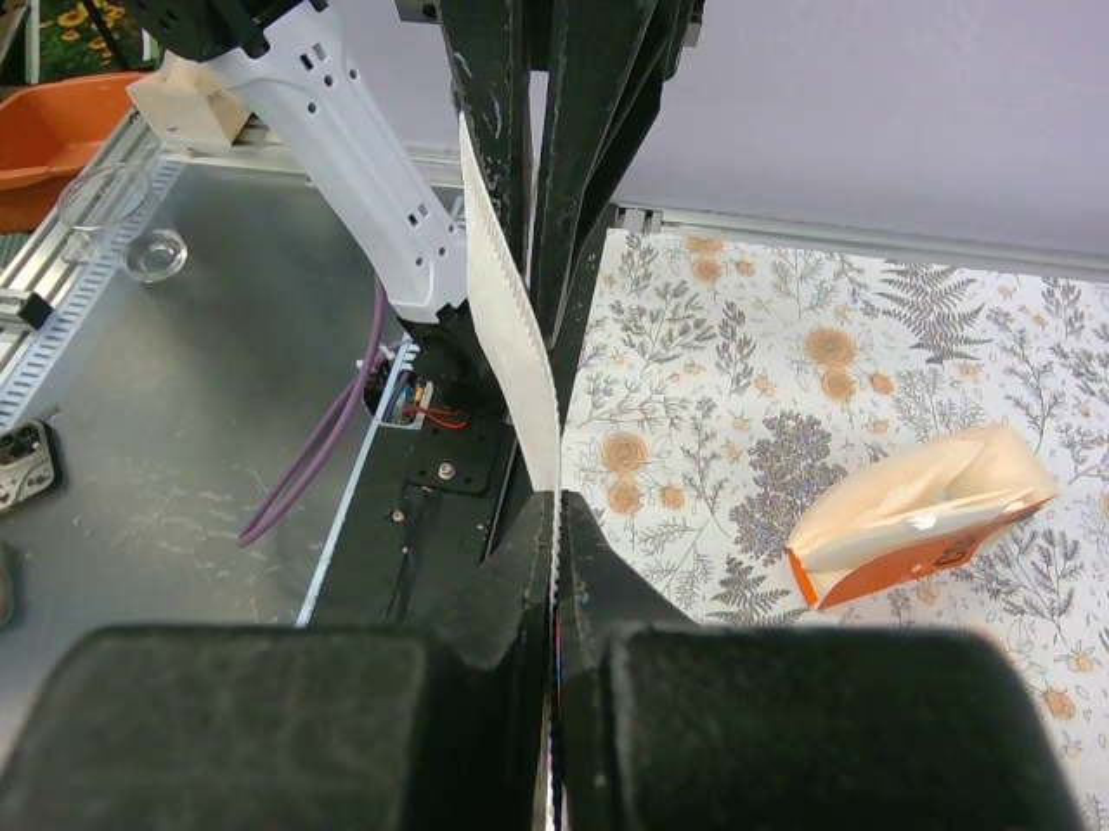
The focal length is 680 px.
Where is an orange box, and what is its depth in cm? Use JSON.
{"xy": [910, 518], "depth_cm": 41.3}
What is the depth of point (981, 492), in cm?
45.2
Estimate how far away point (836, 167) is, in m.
0.691
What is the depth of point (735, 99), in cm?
65.2
